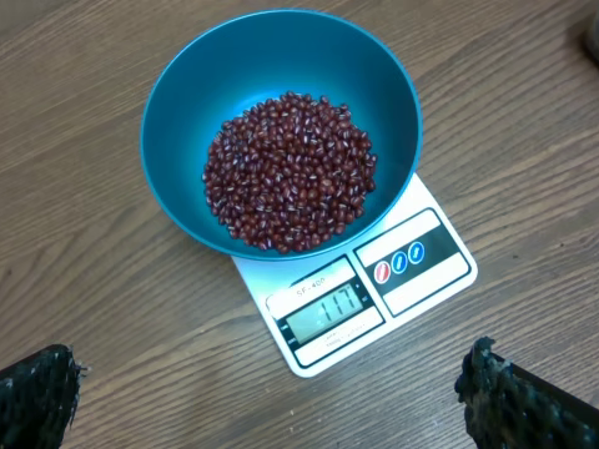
### Is it pixel (164, 105) or the white scale at (422, 261) that's closer to the camera?
A: the white scale at (422, 261)
B: pixel (164, 105)
B: pixel (164, 105)

### Checking: how far is the blue bowl at (186, 86) from my camera right now?
A: 579 millimetres
B: 1241 millimetres
C: 2659 millimetres
D: 270 millimetres
D: 270 millimetres

### How far does the camera sit from pixel (436, 289)?
A: 65 millimetres
B: 627 millimetres
C: 294 millimetres
D: 138 millimetres
C: 294 millimetres

### What depth would a depth sensor at the camera report for pixel (75, 391)?
A: 55 millimetres
B: 94 millimetres
B: 94 millimetres

### How far back from pixel (416, 321) is pixel (71, 129) along the optical axis?
A: 31 millimetres
B: 64 millimetres
C: 15 millimetres
D: 7 millimetres
B: 64 millimetres

### Tell me how far into the scene pixel (81, 364) sits, measured from the camera.
A: 158 millimetres
B: 567 millimetres
C: 299 millimetres
C: 299 millimetres

